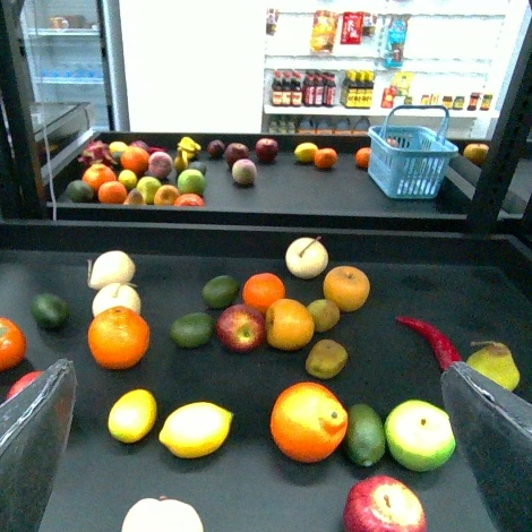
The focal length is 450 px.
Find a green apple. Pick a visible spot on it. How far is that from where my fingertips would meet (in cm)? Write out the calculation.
Where the fingertips would meet: pixel (254, 378), depth ≈ 10.0 cm
Green apple: pixel (420, 440), depth ≈ 55.7 cm
Forward = object depth − fingertip depth = 55.7 − 10.0 = 45.7 cm
Right of the fingertips ≈ 24.3 cm
Down from the fingertips ≈ 18.1 cm
Straight-line distance = √(forward² + right² + down²) = √(45.7² + 24.3² + 18.1²) = 54.8 cm
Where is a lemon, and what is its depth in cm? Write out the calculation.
Position in the image: (194, 430)
Opposite edges: (181, 458), (209, 402)
Apparent size = √((209 − 181)² + (458 − 402)²) = 63 px
Real size ≈ 7.8 cm
Depth = focal length × real size / apparent size = 450 × 7.8 / 63 = 55.7 cm
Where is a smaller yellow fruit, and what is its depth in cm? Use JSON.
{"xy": [305, 152], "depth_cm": 178.1}
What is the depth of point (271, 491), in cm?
54.8
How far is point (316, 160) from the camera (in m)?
1.723
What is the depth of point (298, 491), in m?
0.547
